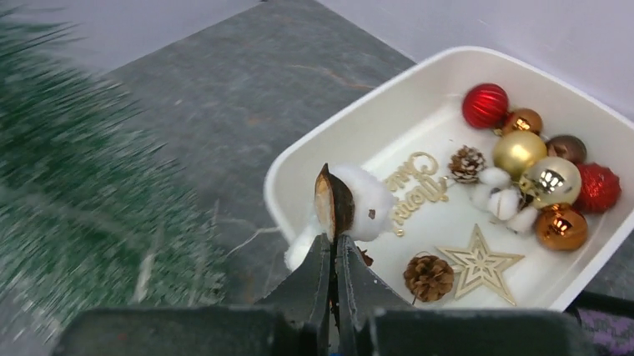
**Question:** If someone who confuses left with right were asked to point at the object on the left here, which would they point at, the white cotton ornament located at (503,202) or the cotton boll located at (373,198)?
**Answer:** The white cotton ornament

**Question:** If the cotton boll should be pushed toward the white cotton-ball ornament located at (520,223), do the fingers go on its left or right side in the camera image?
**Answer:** Left

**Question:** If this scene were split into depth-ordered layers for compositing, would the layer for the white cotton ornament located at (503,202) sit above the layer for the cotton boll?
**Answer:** No

